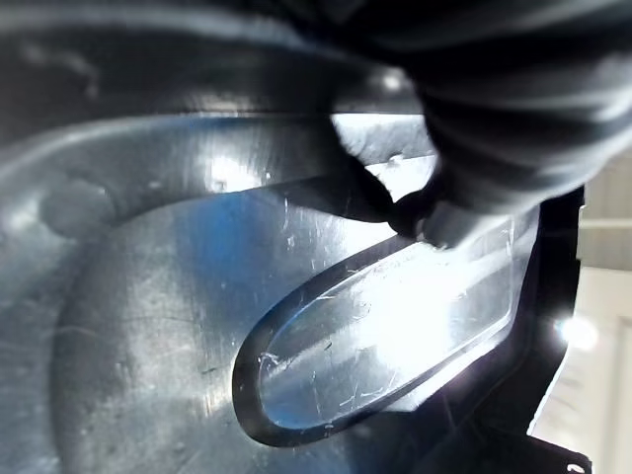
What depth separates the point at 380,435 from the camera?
104 millimetres

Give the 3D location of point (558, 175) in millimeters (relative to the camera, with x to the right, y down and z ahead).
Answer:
(49, -15, 62)

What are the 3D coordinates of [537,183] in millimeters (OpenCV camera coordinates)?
(46, -13, 64)

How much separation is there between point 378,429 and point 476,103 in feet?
0.34

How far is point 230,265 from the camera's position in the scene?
65mm

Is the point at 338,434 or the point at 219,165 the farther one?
the point at 338,434

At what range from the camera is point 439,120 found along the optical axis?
0.07 m

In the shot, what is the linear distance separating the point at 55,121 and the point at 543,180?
0.299 ft

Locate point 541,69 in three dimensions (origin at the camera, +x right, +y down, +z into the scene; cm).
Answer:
(3.7, -3.0, 5.1)

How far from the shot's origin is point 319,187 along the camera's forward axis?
7.4 centimetres

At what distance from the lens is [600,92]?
0.163ft

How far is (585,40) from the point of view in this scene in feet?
0.15

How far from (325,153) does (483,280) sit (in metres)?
0.10

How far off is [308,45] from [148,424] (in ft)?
0.28

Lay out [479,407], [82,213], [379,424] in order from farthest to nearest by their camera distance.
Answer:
1. [479,407]
2. [379,424]
3. [82,213]

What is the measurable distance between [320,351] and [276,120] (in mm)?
61

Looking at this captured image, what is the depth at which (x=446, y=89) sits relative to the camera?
0.06m

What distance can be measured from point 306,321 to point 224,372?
2.3cm

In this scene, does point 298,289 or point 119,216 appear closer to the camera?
point 119,216

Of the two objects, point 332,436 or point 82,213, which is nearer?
point 82,213

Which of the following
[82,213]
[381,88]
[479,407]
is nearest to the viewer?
[82,213]

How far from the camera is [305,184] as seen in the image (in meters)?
0.07

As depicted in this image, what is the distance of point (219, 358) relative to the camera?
0.07m
